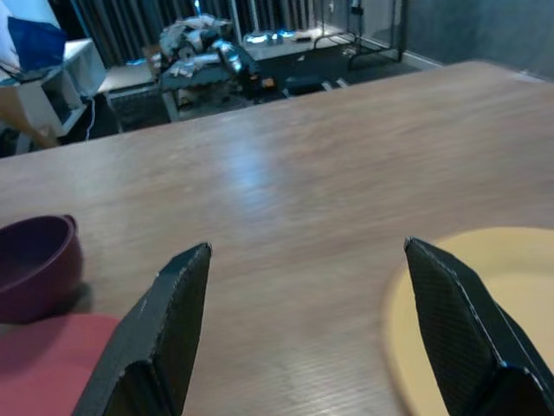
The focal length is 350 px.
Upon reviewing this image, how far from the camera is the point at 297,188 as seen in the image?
0.39m

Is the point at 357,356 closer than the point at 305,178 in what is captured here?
Yes

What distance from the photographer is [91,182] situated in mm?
473

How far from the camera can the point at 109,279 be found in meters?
0.31

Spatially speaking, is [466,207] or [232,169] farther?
[232,169]

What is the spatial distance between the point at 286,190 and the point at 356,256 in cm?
13.1

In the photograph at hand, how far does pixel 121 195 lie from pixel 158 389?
40.9 centimetres

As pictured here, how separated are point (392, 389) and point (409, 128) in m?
0.36

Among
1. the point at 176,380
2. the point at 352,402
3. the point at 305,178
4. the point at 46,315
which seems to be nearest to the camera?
the point at 176,380

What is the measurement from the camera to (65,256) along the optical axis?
266 mm

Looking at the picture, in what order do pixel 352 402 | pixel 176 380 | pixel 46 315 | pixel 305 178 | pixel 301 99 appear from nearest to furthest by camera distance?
pixel 176 380
pixel 352 402
pixel 46 315
pixel 305 178
pixel 301 99

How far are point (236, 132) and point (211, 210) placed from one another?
0.661 feet

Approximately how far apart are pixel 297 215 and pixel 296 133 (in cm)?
19.6

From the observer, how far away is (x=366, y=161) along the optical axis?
423 mm

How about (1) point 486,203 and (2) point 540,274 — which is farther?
(1) point 486,203

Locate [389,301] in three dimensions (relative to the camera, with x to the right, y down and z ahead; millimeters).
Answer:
(78, 68, 252)

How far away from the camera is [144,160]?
0.51 metres

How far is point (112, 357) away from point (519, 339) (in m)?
0.08

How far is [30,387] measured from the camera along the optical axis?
22.8 centimetres

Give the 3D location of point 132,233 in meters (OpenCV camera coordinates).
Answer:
(-0.154, 0.029, 0.368)

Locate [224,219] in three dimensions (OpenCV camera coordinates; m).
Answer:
(-0.057, 0.015, 0.366)

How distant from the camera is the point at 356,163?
1.385ft

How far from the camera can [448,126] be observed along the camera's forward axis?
0.47 m
